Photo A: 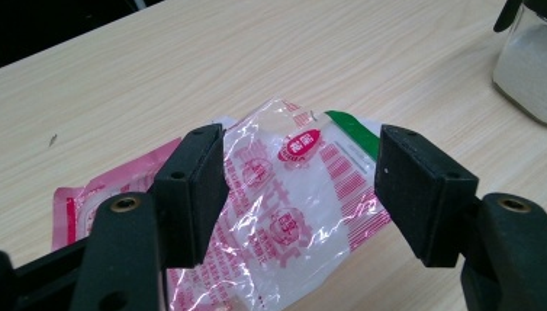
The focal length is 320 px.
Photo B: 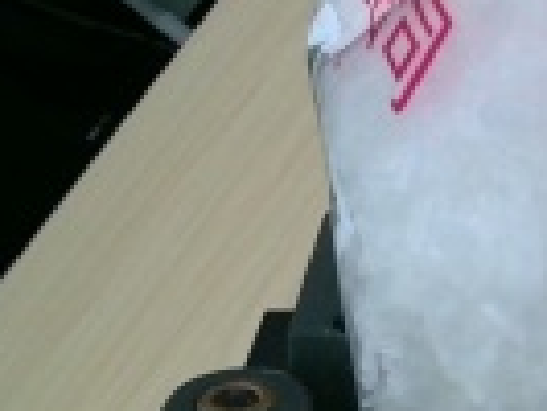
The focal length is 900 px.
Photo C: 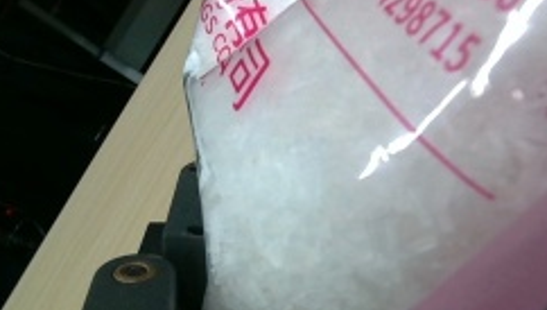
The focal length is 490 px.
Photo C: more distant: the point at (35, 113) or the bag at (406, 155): point at (35, 113)
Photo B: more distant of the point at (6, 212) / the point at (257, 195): point at (6, 212)
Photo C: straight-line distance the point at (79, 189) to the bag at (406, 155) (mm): 478
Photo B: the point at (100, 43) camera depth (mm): 1758
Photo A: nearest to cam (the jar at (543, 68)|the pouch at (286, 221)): pouch
